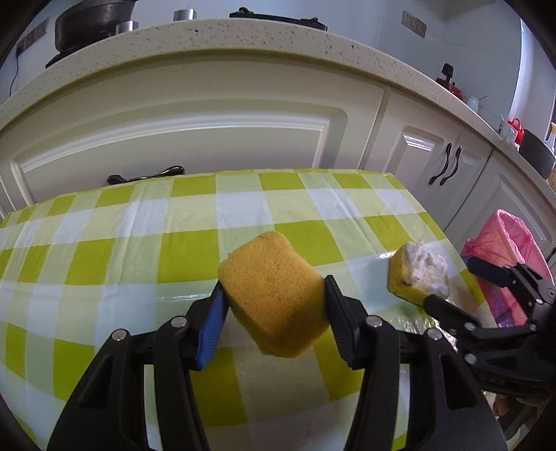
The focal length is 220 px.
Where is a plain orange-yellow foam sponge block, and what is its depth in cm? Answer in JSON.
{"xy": [275, 291], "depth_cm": 10.8}
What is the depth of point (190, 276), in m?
0.165
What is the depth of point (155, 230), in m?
0.192
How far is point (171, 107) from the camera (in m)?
0.215
